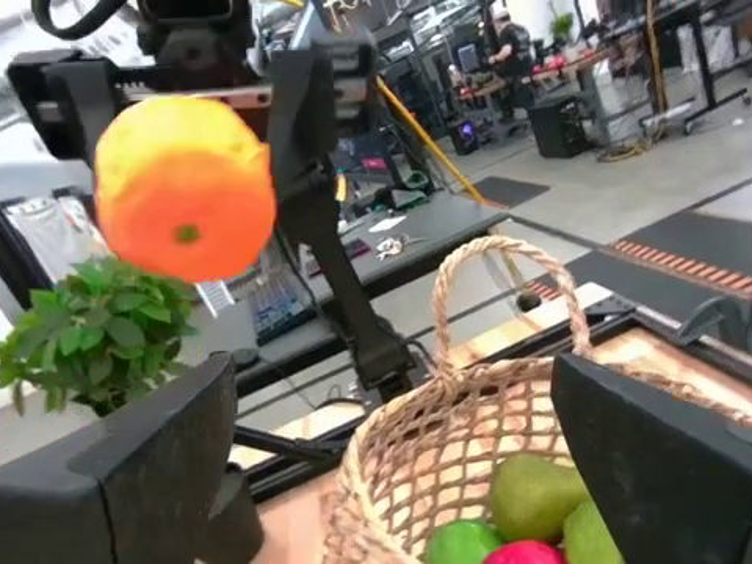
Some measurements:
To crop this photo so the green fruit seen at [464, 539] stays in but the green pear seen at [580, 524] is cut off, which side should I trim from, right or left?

right

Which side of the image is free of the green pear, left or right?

left

